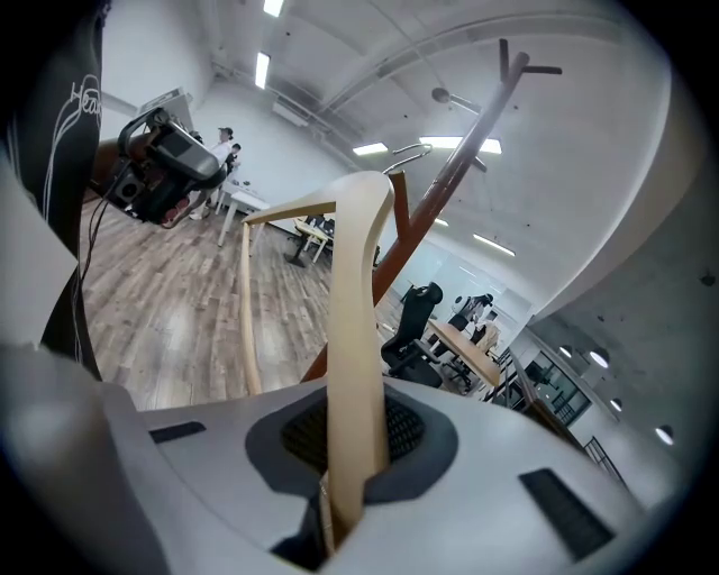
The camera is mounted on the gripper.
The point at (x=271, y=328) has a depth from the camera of 143 centimeters.
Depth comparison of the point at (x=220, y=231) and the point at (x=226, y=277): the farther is the point at (x=220, y=231).
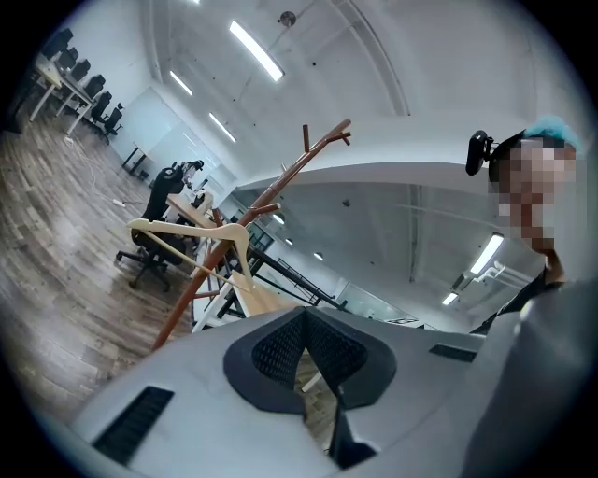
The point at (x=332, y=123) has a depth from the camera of 218 centimeters.
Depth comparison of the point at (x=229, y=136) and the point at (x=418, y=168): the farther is the point at (x=229, y=136).
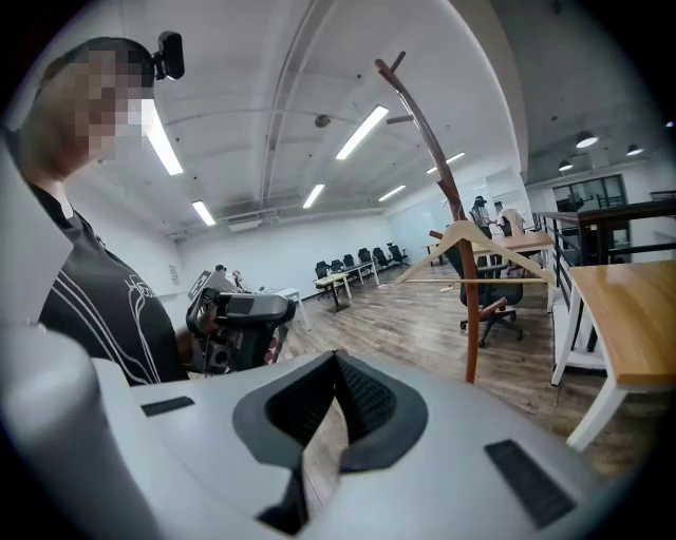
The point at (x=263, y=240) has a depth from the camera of 471 centimeters.
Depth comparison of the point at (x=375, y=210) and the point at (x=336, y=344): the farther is the point at (x=375, y=210).
